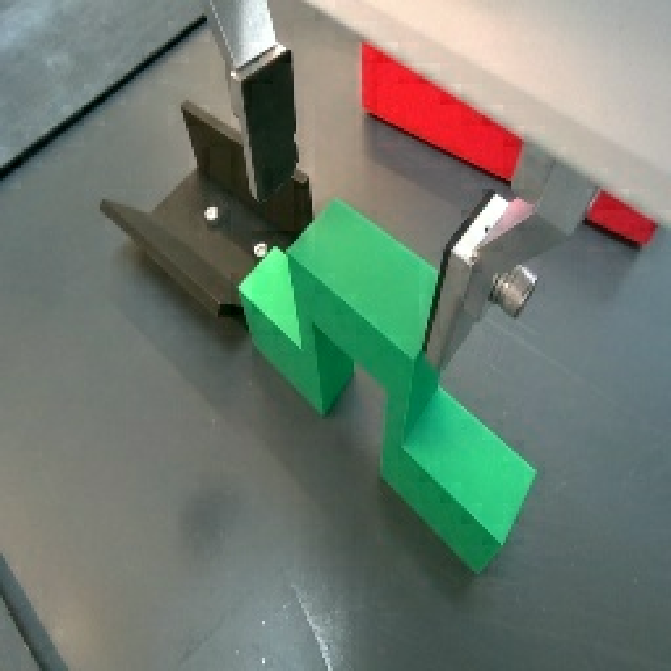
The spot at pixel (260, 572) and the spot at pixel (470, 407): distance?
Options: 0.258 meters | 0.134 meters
0.134 meters
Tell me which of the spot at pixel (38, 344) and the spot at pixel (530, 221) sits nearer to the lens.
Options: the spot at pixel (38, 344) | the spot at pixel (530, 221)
the spot at pixel (530, 221)
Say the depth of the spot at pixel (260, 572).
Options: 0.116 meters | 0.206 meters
0.206 meters
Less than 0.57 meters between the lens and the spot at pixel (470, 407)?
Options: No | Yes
Yes
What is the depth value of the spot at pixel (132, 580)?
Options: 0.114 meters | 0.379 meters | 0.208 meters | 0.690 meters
0.208 meters
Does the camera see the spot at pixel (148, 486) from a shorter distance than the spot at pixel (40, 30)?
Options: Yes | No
Yes
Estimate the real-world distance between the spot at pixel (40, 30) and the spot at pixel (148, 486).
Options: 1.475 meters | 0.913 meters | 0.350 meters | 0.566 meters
0.350 meters
